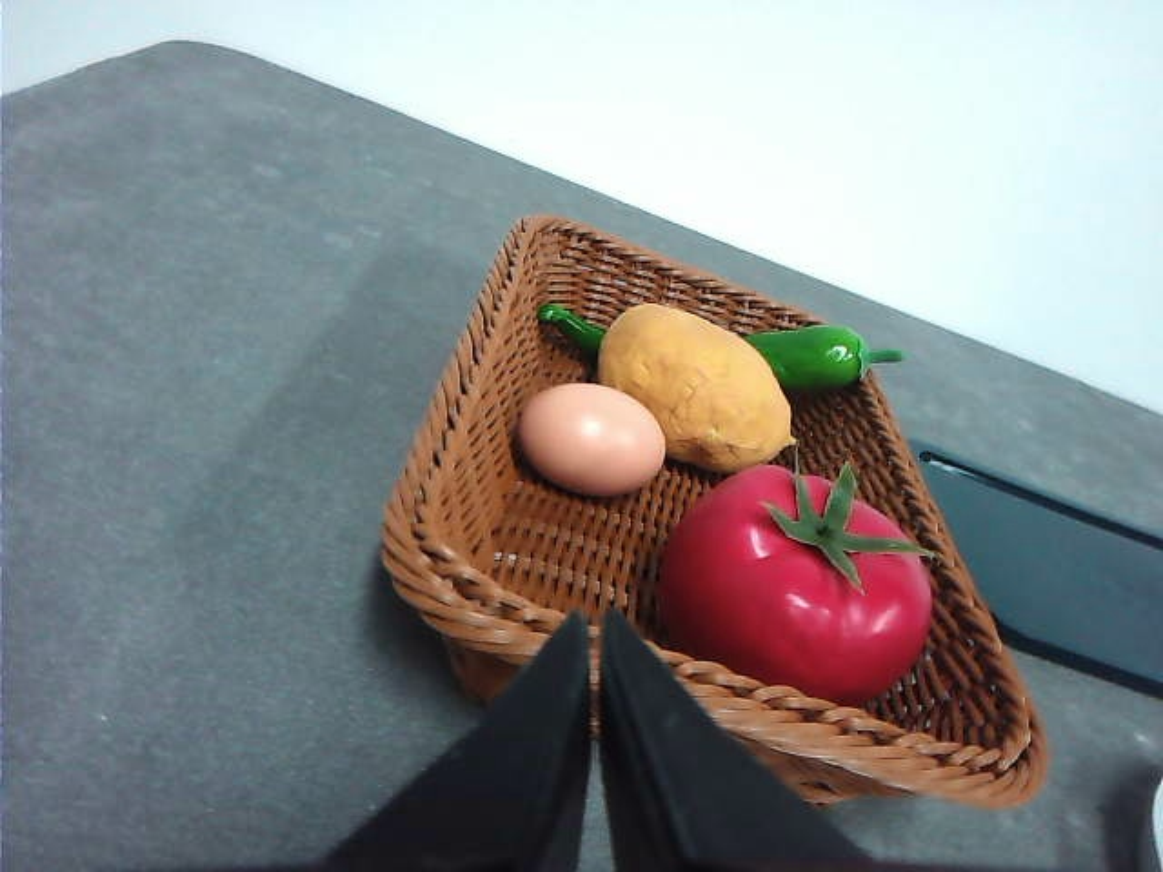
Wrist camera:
If pixel size alone were used to judge real size, would that method overestimate or underestimate the tomato located at (795, 584) relative to the green pepper located at (813, 355)?
a. overestimate b. underestimate
a. overestimate
Which of the beige egg located at (591, 438) or the green pepper located at (813, 355) would come nearer the other if slid leftward in the camera's view?
a. the green pepper b. the beige egg
a. the green pepper
Exchanging the tomato located at (795, 584) with the beige egg located at (591, 438), does the tomato located at (795, 584) travel toward the image's right or left side?
a. right b. left
b. left
Would the tomato located at (795, 584) need a longer hook than the orange-yellow lumpy fruit located at (700, 386) to pull it in to the camera?
a. yes b. no
b. no
